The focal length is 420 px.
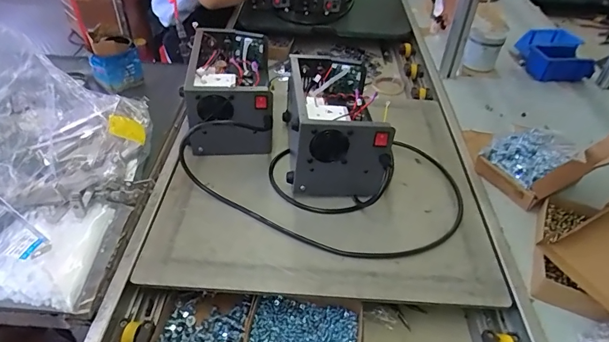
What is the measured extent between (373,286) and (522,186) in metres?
0.365

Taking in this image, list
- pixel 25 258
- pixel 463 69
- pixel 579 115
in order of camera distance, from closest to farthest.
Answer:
1. pixel 25 258
2. pixel 579 115
3. pixel 463 69

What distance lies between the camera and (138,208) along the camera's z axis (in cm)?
75.3

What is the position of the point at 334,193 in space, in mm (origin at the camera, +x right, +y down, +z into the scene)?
(56, 42, 784)

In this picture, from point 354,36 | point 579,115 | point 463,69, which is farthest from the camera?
point 354,36

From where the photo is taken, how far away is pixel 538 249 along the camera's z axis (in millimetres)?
660

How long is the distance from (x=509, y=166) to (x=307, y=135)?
417 mm

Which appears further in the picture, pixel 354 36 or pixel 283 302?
pixel 354 36

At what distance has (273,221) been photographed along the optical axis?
74.2 cm

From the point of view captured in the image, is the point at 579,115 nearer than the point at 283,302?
No

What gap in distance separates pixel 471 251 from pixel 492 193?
0.611 ft

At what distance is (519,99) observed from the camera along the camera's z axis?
107.5 cm

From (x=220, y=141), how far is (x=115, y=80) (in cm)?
34.6

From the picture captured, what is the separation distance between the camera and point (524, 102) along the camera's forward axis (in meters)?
1.064

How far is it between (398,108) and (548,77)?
1.703 feet

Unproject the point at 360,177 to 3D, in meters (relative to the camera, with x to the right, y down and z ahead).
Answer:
(0.103, 0.012, 0.762)

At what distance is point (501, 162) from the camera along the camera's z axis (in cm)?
83.3

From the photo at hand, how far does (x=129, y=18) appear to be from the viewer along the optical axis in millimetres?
1867

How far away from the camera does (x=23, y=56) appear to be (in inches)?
28.95

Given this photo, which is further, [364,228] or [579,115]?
[579,115]

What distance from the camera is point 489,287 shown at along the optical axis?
0.665m

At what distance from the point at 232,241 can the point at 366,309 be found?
255 millimetres

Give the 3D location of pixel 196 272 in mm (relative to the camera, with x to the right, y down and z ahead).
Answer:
(-171, 162, 660)
